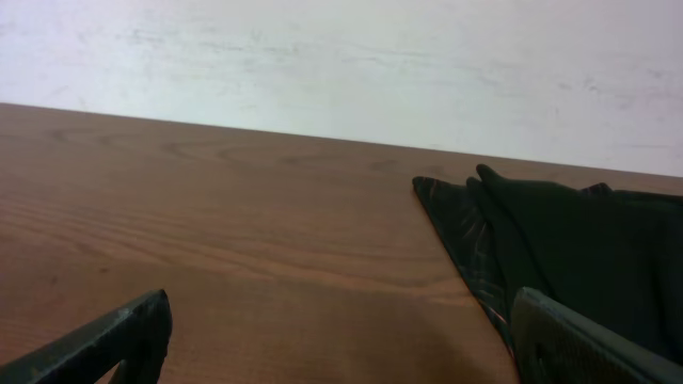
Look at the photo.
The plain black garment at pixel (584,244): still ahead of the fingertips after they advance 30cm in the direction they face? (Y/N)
N
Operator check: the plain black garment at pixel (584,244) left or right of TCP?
Should be right.
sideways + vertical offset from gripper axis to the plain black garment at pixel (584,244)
The gripper should go 25.5cm to the right and 12.9cm down.
